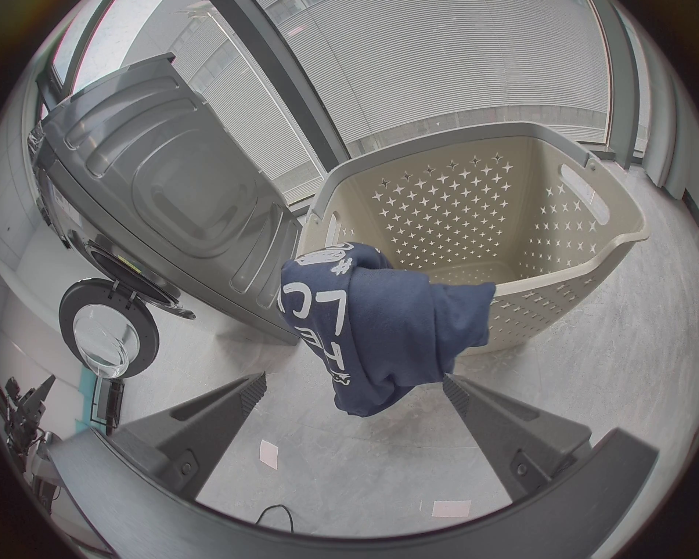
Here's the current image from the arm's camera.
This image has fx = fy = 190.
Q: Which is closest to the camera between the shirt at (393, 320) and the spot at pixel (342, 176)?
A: Of the two, the shirt at (393, 320) and the spot at pixel (342, 176), the one nearest the camera is the shirt at (393, 320).
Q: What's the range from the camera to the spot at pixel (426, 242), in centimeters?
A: Looking through the camera, the spot at pixel (426, 242) is about 41.6 cm away.
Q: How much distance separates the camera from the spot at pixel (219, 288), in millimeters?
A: From the viewpoint of this photo, the spot at pixel (219, 288) is 347 mm away.
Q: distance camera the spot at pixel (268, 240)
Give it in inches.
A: From the viewpoint of this photo, the spot at pixel (268, 240) is 19.3 in away.
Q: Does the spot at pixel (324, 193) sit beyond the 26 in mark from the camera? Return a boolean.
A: false
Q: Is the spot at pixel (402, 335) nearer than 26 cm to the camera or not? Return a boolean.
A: true
